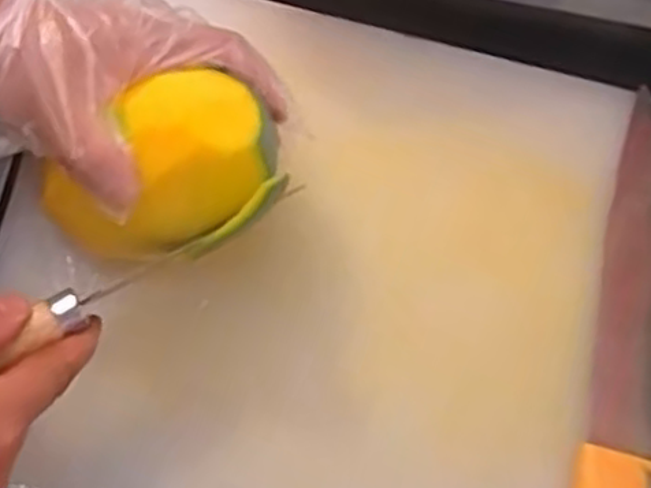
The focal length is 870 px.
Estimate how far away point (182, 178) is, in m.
0.340
